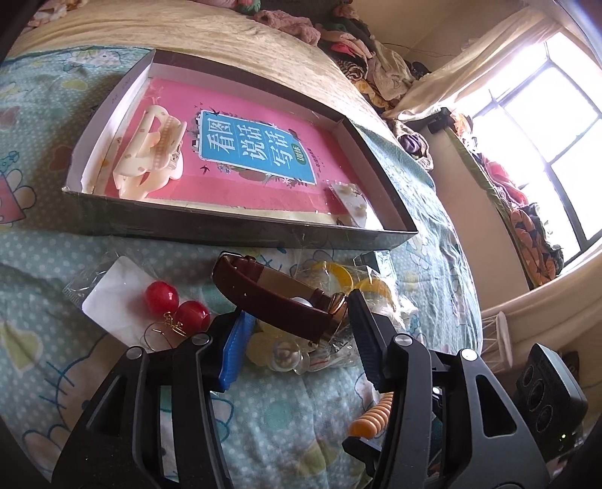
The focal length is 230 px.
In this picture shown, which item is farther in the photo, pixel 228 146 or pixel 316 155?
pixel 316 155

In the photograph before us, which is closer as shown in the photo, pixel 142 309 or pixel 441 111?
pixel 142 309

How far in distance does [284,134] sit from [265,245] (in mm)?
160

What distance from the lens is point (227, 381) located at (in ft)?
0.209

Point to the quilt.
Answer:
(44, 241)

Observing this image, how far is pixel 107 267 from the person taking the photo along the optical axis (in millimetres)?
81

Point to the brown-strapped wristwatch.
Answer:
[278, 297]

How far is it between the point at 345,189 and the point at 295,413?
21.2 cm

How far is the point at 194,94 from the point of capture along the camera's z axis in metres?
0.200

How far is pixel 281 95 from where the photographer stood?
0.269 meters

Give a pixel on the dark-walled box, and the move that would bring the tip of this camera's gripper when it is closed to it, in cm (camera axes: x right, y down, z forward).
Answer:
(233, 226), offset (-3.4, -4.2, -1.5)

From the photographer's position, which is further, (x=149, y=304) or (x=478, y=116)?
(x=478, y=116)

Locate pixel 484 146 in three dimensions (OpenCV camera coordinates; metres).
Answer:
(1.654, -0.834, 1.462)

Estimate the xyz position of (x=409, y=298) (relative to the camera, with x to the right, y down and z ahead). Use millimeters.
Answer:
(124, 67, 239)

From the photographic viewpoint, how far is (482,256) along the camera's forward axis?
4.086 feet

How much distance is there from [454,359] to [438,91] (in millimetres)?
1918

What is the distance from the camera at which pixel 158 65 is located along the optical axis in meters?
0.168

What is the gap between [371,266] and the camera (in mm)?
196

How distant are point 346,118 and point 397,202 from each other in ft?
0.546

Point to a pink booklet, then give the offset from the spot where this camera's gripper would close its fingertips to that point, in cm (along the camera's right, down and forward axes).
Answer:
[255,147], offset (-4.2, -12.2, 7.2)

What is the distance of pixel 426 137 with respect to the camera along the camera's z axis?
1.638 meters

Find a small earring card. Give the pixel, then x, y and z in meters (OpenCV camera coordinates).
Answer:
[352, 201], at (0.053, -0.039, 0.231)
